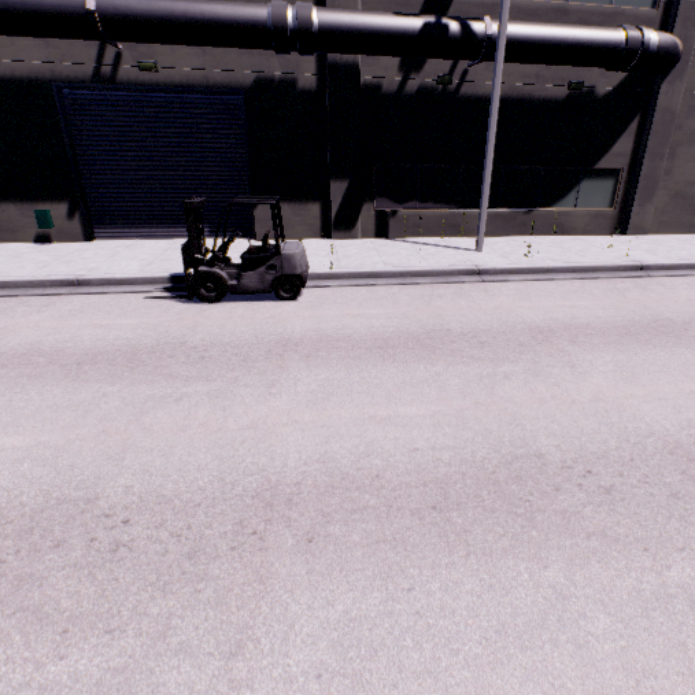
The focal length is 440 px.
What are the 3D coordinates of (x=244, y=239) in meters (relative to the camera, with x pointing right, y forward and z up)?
(-3.37, 14.74, 3.67)

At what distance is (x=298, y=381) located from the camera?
22.9 ft

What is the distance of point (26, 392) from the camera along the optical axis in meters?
6.87

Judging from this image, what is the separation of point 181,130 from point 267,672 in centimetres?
1403

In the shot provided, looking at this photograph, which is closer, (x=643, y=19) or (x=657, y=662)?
(x=657, y=662)

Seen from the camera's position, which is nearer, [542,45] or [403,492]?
[403,492]

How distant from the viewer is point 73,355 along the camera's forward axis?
7902mm

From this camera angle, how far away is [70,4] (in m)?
10.4

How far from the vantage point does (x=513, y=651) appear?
11.2 feet

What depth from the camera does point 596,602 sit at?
369 centimetres

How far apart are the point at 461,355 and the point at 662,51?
12222 millimetres

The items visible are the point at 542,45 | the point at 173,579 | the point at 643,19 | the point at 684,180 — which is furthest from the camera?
the point at 684,180

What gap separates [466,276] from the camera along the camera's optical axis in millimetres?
11615

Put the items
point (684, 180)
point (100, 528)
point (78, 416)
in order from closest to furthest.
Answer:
point (100, 528) < point (78, 416) < point (684, 180)

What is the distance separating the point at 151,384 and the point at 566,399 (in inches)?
246

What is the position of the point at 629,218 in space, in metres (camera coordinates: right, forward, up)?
(10.50, 15.09, 4.80)

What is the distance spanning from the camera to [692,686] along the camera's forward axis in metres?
3.12

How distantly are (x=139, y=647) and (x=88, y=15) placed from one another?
43.1ft

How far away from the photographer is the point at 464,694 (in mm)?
3187

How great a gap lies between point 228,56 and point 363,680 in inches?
566

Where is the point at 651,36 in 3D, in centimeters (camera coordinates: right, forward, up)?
(891, 1143, 911)

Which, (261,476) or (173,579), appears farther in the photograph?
(261,476)

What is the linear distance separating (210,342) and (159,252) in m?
6.23
